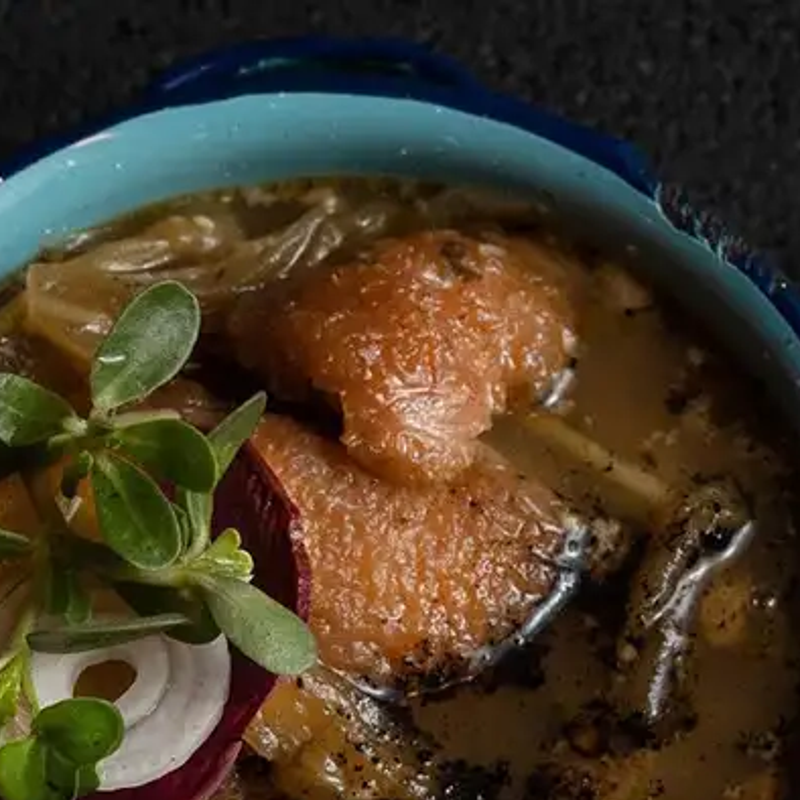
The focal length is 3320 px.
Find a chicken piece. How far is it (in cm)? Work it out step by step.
Position in the image: (417, 344)
Opposite edges: (246, 364), (571, 323)
Span in pixels = sqrt((571 - 246)^2 + (364 - 323)^2) = 328 px
Real span ≈ 3.5 cm
Distance = focal length * real span / span in pixels = 3320 * 3.5 / 328 = 35.4 cm
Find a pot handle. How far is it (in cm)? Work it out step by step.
Position in the image: (380, 82)
Opposite edges: (161, 74), (644, 159)
Span in pixels = sqrt((644 - 161)^2 + (159 - 74)^2) = 490 px
Real span ≈ 5.5 cm
Distance = focal length * real span / span in pixels = 3320 * 5.5 / 490 = 37.3 cm
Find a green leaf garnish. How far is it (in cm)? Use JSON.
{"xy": [57, 575], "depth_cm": 31.9}
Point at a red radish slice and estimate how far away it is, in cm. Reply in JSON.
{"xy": [193, 776], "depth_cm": 32.6}
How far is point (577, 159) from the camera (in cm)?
35.9
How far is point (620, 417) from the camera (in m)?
0.36
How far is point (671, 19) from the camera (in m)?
0.42
